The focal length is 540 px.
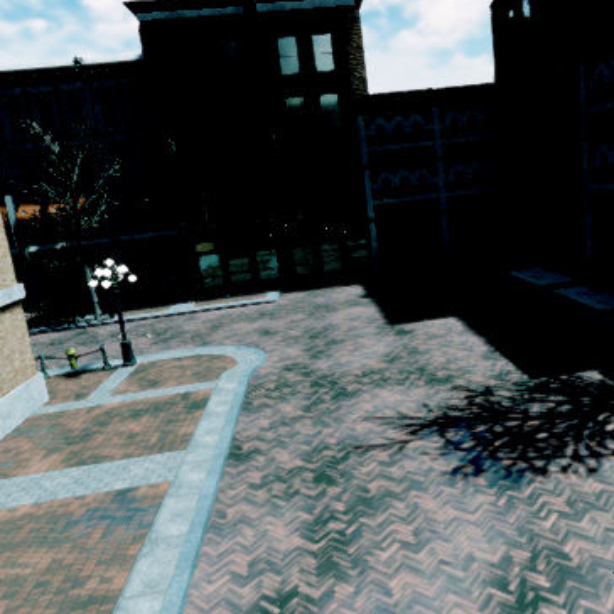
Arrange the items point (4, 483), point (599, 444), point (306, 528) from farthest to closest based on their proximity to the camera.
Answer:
point (4, 483)
point (599, 444)
point (306, 528)

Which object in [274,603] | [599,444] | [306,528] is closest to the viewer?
[274,603]

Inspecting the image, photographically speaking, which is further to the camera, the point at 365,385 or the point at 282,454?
the point at 365,385

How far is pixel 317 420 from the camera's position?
13.0m

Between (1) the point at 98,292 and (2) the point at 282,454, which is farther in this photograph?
(1) the point at 98,292

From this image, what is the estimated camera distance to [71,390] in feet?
58.8

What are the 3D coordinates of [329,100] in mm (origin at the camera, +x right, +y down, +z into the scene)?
(1328, -10993, 28172)

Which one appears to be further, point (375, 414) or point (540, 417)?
point (375, 414)

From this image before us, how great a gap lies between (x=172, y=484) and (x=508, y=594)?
6518 millimetres

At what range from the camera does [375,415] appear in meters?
12.7

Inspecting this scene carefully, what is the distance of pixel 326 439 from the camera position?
12.0 metres

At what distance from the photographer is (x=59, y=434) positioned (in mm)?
14505

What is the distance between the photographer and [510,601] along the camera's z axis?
22.1 ft

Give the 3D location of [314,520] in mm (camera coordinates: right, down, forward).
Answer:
(192, 3516, 9212)

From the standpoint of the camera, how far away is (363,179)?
2860cm

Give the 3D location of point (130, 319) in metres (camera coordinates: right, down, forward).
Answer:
(-8.36, 0.55, 27.81)

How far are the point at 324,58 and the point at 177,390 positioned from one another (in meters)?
19.8

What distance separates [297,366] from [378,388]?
11.7ft

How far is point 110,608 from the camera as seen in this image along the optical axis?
797cm

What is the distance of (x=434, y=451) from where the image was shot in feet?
35.0

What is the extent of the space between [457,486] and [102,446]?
8293mm

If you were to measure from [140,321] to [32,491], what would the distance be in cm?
1646

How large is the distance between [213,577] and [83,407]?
9.20 metres
